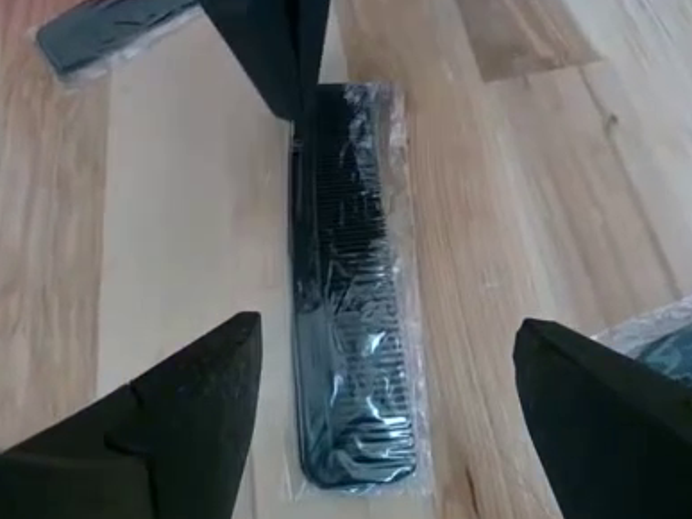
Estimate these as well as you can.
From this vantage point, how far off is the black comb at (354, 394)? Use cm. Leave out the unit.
15.4

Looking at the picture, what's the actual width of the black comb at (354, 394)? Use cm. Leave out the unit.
2.9

